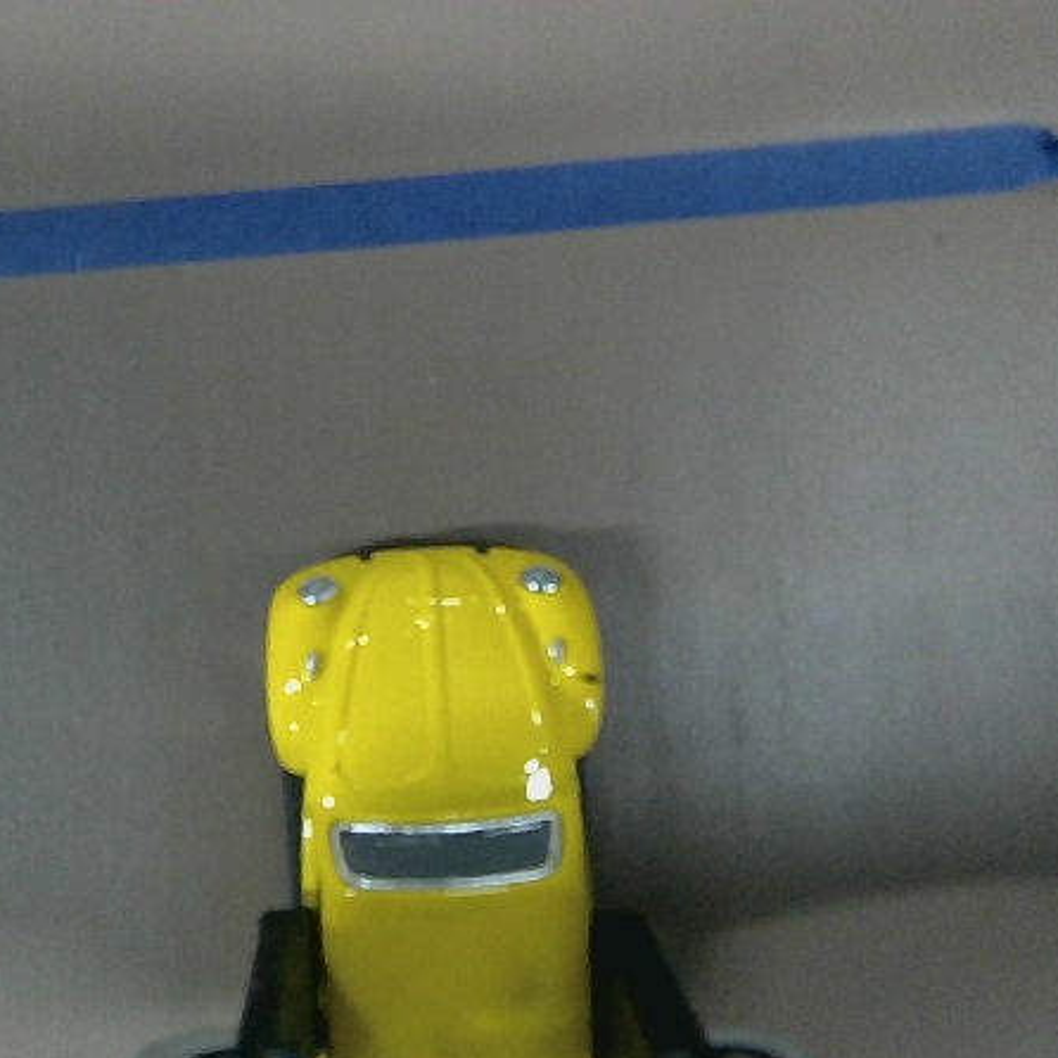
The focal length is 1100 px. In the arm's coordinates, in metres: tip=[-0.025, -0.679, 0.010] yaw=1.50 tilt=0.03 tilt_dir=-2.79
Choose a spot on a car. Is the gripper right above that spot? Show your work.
Car: at (432, 670)
Spot straight below the gripper: (463, 967)
Offset right in the picture ≈ -0.004 m
Offset up in the picture ≈ 0.046 m
Picture right, in the arm's axes = (cos(yaw), sin(yaw)) = (cos(1.50), sin(1.50)) = (0.071, 0.997)
Picture up, in the arm's axes = (-sin(yaw), cos(yaw)) = (-0.997, 0.071)
Move = offset right × picture right + offset up × picture up = -0.004 × (0.071, 0.997) + 0.046 × (-0.997, 0.071) = (-0.046, -0.001) m
Target = tip + move = (-0.025, -0.679) + (-0.046, -0.001) = (-0.071, -0.680) m
Distance to move = √((-0.046)² + (-0.001)²) = 0.046 m
Lined up (within 0.02 m)? 0.046 ≥ 0.02, so no
